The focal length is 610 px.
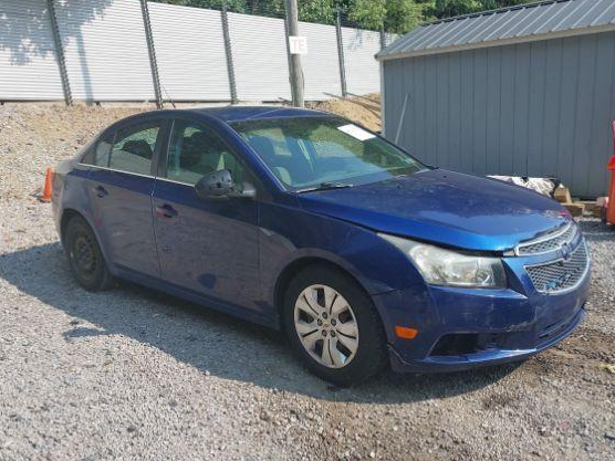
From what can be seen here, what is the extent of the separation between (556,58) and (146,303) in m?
6.85

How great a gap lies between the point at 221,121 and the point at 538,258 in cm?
241

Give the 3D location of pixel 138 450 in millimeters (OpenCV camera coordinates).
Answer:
(-874, 1141, 3138)

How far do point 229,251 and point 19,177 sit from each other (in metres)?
7.62

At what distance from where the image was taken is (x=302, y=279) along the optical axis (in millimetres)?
3718

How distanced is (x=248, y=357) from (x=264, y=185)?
119 centimetres

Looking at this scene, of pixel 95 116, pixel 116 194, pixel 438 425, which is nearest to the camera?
pixel 438 425

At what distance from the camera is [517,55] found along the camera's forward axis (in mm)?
9223

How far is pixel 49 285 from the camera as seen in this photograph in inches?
233

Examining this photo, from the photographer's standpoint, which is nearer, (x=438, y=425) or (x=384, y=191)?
(x=438, y=425)

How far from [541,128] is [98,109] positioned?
9.56 m

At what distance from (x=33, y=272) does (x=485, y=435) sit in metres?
4.96

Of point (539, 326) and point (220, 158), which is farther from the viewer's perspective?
point (220, 158)

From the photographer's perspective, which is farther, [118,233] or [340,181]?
[118,233]

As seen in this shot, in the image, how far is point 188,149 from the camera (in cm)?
464

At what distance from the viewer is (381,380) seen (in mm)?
3754

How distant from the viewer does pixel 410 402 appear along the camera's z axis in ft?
11.5

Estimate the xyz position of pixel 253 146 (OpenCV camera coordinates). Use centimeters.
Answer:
(-37, -58, 423)

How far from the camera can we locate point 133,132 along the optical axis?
5237mm

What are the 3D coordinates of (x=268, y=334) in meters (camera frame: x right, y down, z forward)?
(-0.29, 0.78, 4.54)

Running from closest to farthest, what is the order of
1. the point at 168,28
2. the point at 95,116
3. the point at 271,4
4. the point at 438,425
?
the point at 438,425 < the point at 95,116 < the point at 168,28 < the point at 271,4

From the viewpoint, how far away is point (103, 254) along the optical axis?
211 inches

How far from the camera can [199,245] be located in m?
4.35
